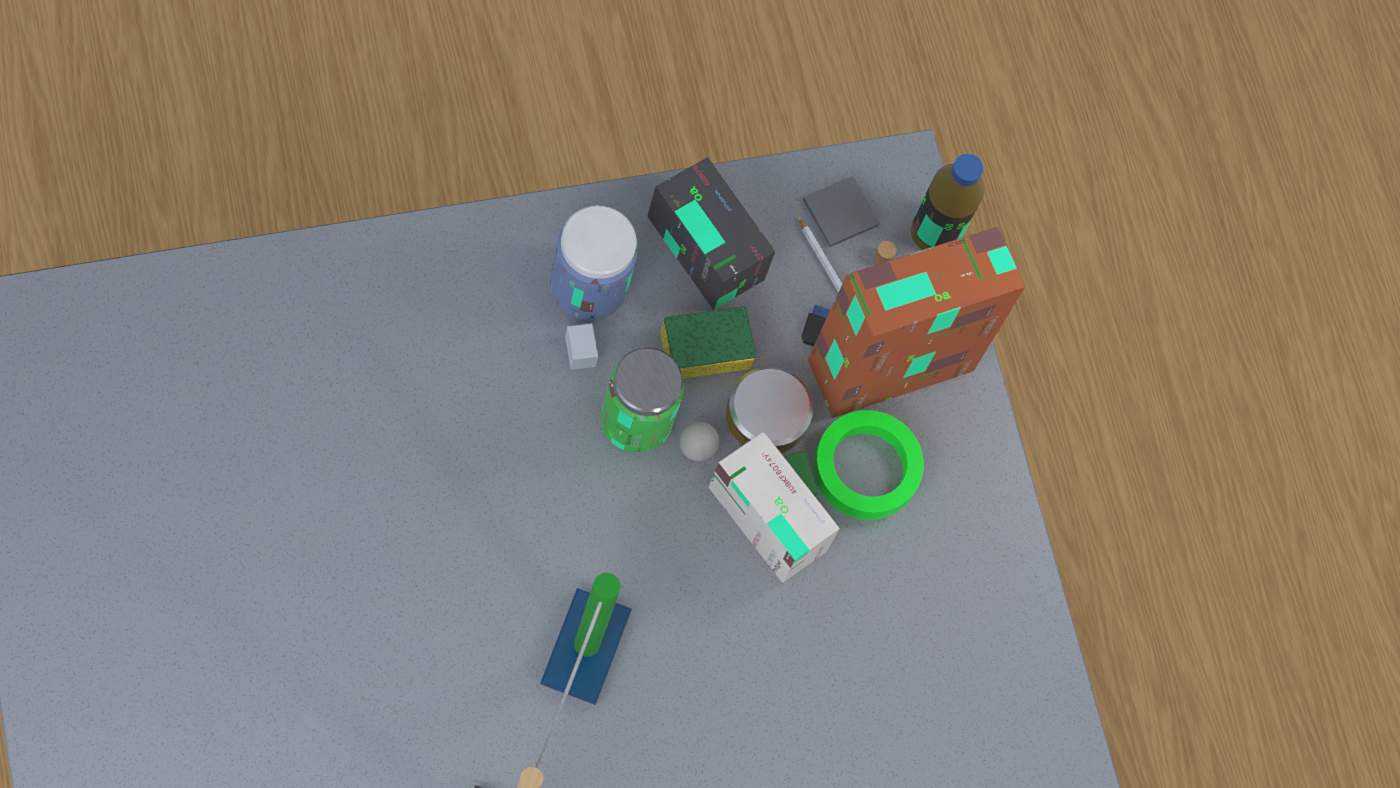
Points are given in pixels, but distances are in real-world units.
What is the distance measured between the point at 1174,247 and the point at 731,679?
1.290m

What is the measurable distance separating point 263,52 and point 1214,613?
4.732 ft

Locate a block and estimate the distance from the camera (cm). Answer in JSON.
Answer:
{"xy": [581, 346], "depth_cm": 280.5}

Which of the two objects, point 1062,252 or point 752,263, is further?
point 1062,252

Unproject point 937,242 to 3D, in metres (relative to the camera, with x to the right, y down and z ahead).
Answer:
(0.246, -0.157, 2.898)

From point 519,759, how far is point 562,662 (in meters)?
0.102

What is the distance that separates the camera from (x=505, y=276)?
2.854 m

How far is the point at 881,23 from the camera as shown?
3.830 metres

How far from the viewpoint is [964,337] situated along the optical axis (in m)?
2.757

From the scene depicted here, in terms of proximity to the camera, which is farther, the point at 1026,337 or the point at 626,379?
the point at 1026,337

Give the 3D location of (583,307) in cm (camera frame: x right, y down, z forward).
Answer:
(-11.7, -8.7, 281.2)

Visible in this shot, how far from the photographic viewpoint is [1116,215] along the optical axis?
3772mm

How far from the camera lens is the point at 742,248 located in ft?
9.241

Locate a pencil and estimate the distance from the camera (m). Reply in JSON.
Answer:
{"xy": [820, 255], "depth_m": 2.900}

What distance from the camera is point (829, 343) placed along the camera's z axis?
9.107 ft

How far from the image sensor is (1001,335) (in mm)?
3686

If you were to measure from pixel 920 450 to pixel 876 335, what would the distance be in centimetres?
22.0

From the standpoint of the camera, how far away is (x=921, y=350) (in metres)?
2.742

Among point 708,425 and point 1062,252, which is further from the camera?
point 1062,252
